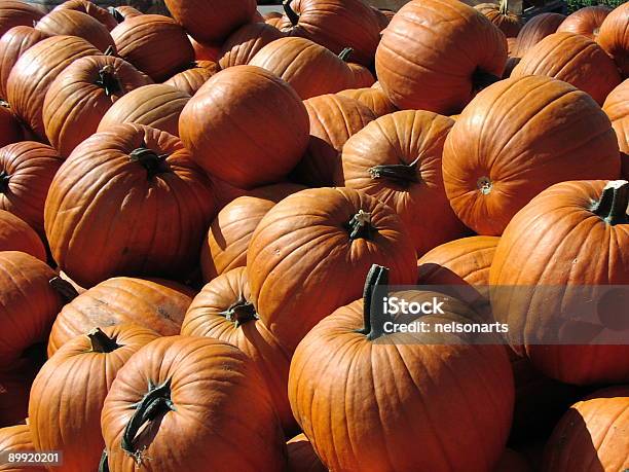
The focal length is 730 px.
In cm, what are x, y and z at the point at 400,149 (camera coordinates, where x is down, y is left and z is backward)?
(-38, -37, -316)

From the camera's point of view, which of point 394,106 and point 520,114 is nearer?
point 520,114

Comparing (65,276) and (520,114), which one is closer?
(520,114)

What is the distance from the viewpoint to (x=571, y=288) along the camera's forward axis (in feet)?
6.97

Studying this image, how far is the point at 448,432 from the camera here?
1979 mm

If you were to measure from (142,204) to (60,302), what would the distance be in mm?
624

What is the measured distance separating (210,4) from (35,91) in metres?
1.37

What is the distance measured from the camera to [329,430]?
2.04 m

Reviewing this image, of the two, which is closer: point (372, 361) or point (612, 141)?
point (372, 361)

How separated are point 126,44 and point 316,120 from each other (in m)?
2.07

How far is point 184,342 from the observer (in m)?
2.31

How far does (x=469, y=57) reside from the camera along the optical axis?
146 inches

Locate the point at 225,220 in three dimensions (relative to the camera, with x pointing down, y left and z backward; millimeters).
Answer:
(-69, 398, -3254)

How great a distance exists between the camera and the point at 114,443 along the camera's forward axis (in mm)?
2137

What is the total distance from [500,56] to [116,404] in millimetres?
2748

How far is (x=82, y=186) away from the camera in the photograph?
3326mm

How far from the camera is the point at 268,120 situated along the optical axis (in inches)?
132

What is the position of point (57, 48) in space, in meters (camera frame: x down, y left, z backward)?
(-1.18, 1.62, -4.58)

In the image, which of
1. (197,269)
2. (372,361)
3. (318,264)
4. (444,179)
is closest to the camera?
(372,361)

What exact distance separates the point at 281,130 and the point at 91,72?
1.47 m

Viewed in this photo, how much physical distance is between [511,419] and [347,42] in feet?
12.2

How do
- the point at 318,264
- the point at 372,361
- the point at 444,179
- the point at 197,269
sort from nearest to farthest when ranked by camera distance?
the point at 372,361, the point at 318,264, the point at 444,179, the point at 197,269

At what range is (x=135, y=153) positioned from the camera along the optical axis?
333 cm
